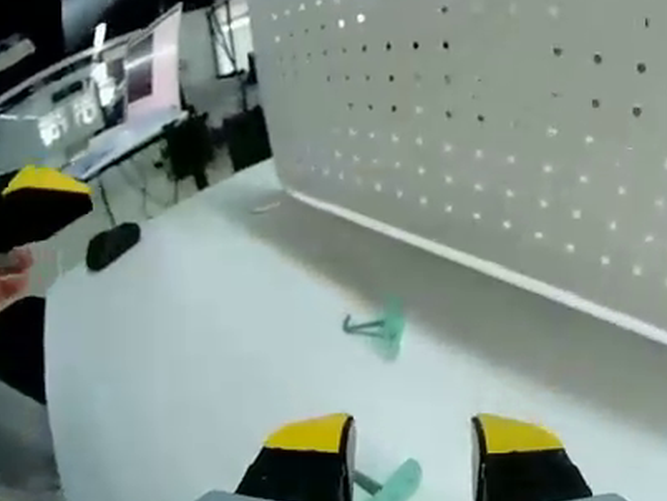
1. What's the z-distance of pixel column 430, row 73 from the camera?
a) 11.2 cm
b) 21.9 cm
c) 42.5 cm
d) 5.8 cm
b
2. The green hook at column 387, row 493 — depth?
a) 13.3 cm
b) 9.4 cm
a
3. Find the depth of pixel column 204, row 413.
a) 20.9 cm
b) 4.5 cm
c) 9.7 cm
d) 45.2 cm
a
4. How far back from the lens is pixel column 606, row 252?
a) 37.9 cm
b) 17.7 cm
c) 8.2 cm
b
5. Measure pixel column 241, row 246 to the green hook at column 387, row 493, straight line.
a) 44.9 cm
b) 29.9 cm
c) 67.4 cm
b
6. Judging from the image, how far is pixel column 326, row 92 from pixel column 430, row 73?
a) 6.1 cm
b) 12.2 cm
c) 24.5 cm
b
